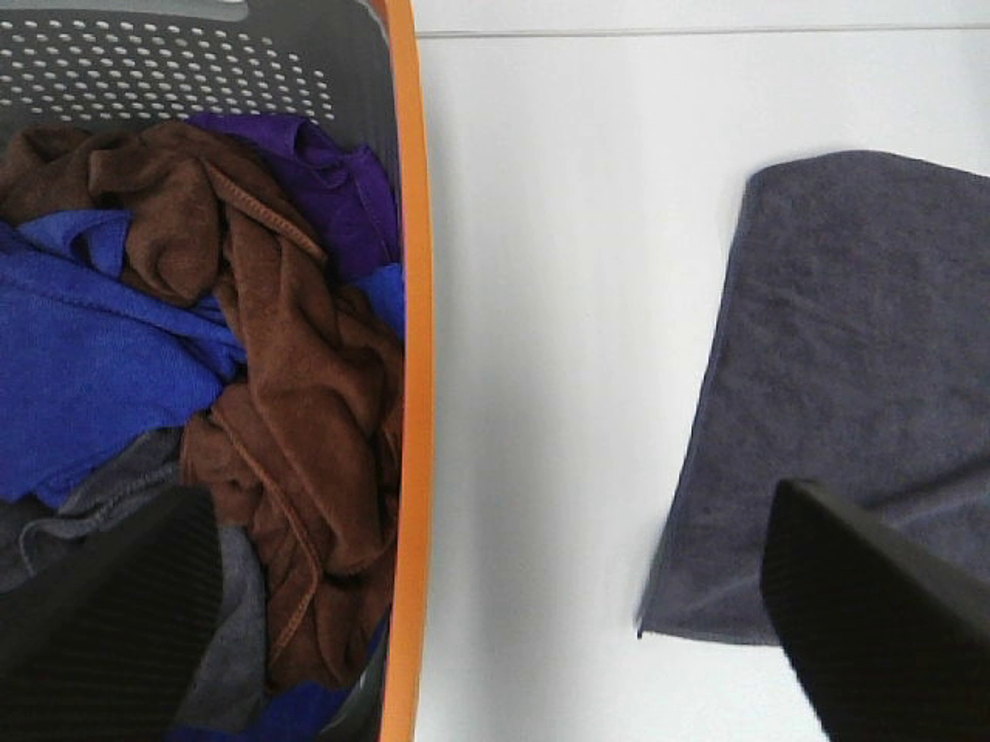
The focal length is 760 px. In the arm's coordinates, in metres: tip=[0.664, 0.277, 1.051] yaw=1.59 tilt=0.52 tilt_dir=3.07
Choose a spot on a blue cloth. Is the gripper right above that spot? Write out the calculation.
Blue cloth: pixel (109, 364)
Going straight down, the gripper lands at: (448, 479)
Gap right in the image ~ -0.163 m
Gap up in the image ~ 0.054 m
Image right, in the arm's axes = (cos(yaw), sin(yaw)) = (cos(1.59), sin(1.59)) = (-0.019, 1.000)
Image up, in the arm's axes = (-sin(yaw), cos(yaw)) = (-1.000, -0.019)
Move = gap right * image right + gap up * image up = -0.163 * (-0.019, 1.000) + 0.054 * (-1.000, -0.019) = (-0.051, -0.164) m
Target = tip + move = (0.664, 0.277) + (-0.051, -0.164) = (0.613, 0.113) m
Distance to move = sqrt((-0.051)**2 + (-0.164)**2) = 0.172 m
Lined up (within 0.02 m)? 0.172 >= 0.02, so no
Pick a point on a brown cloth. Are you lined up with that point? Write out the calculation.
Brown cloth: pixel (297, 447)
Going straight down, the gripper lands at: (448, 479)
Gap right in the image ~ -0.072 m
Gap up in the image ~ 0.016 m
Image right, in the arm's axes = (cos(yaw), sin(yaw)) = (cos(1.59), sin(1.59)) = (-0.019, 1.000)
Image up, in the arm's axes = (-sin(yaw), cos(yaw)) = (-1.000, -0.019)
Move = gap right * image right + gap up * image up = -0.072 * (-0.019, 1.000) + 0.016 * (-1.000, -0.019) = (-0.015, -0.072) m
Target = tip + move = (0.664, 0.277) + (-0.015, -0.072) = (0.649, 0.205) m
Distance to move = sqrt((-0.015)**2 + (-0.072)**2) = 0.074 m
Lined up (within 0.02 m)? 0.074 >= 0.02, so no
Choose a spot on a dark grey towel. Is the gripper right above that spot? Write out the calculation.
Dark grey towel: pixel (846, 379)
Going straight down, the gripper lands at: (448, 479)
Gap right in the image ~ 0.240 m
Gap up in the image ~ 0.063 m
Image right, in the arm's axes = (cos(yaw), sin(yaw)) = (cos(1.59), sin(1.59)) = (-0.019, 1.000)
Image up, in the arm's axes = (-sin(yaw), cos(yaw)) = (-1.000, -0.019)
Move = gap right * image right + gap up * image up = 0.240 * (-0.019, 1.000) + 0.063 * (-1.000, -0.019) = (-0.068, 0.239) m
Target = tip + move = (0.664, 0.277) + (-0.068, 0.239) = (0.596, 0.516) m
Distance to move = sqrt((-0.068)**2 + 0.239**2) = 0.248 m
Lined up (within 0.02 m)? 0.248 >= 0.02, so no
